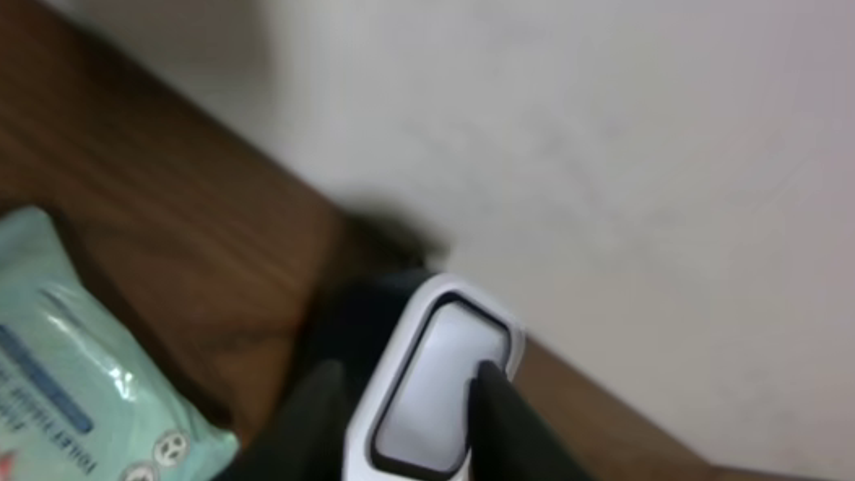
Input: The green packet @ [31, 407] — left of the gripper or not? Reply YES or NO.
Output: YES
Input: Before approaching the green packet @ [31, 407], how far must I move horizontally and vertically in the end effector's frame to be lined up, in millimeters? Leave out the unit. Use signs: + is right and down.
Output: [-123, 66]
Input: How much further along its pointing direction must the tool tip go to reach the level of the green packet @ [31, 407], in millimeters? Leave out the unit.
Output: 55
